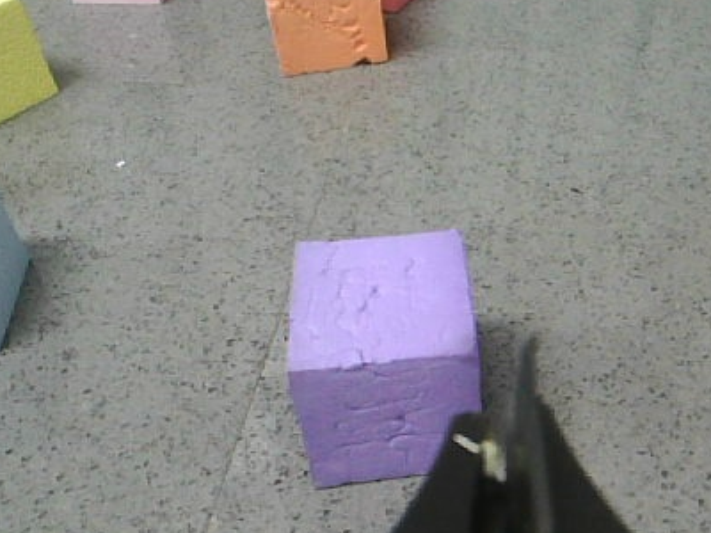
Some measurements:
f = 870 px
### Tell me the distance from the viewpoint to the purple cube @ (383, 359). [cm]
26.5 centimetres.

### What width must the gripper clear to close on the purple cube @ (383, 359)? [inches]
2.2 inches.

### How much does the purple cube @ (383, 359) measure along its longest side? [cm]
8.2 centimetres.

